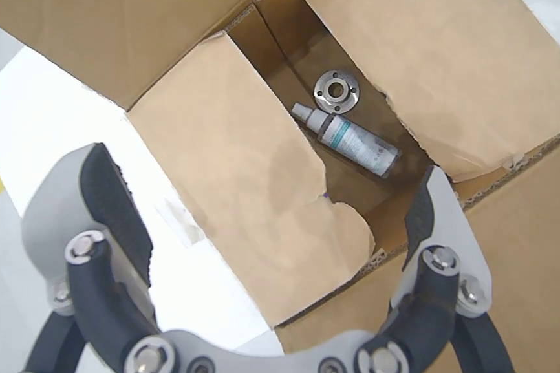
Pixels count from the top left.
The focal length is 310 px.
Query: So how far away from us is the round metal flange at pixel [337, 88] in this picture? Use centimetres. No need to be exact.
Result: The depth is 40 cm.
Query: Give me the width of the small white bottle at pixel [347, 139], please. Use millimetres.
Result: Around 40 mm, I'd say.
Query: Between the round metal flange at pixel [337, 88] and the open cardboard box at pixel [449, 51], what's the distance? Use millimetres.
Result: Somewhere around 167 mm.
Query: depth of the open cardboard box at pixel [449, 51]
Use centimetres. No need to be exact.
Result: It's roughly 24 cm from the lens.
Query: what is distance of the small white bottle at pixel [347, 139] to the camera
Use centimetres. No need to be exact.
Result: 36 cm or so.
